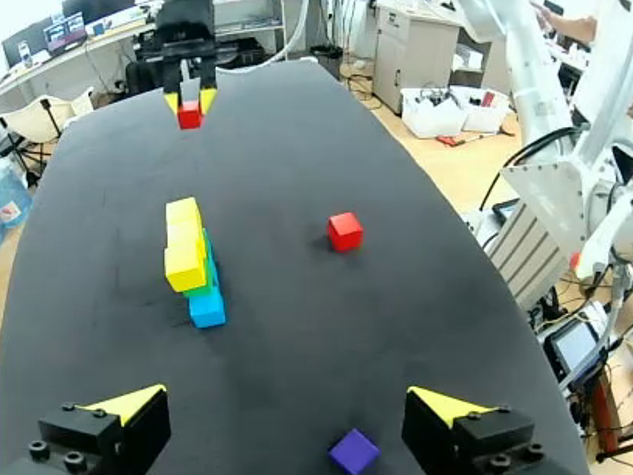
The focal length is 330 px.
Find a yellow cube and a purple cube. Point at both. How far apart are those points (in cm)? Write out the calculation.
Yellow cube: at (185, 269), depth ≈ 27.1 cm
Purple cube: at (354, 452), depth ≈ 23.4 cm
Gap in the image plane ≈ 20.7 cm
Depth gap = 27.1 - 23.4 = 3.7 cm
Distance = √(gap in the image plane² + depth gap²) = √(20.7² + 3.7²) = 21.0 cm
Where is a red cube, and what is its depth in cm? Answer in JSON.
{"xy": [343, 225], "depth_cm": 36.8}
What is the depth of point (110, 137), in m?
0.584
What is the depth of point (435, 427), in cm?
8.1
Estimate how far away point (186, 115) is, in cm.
39.5
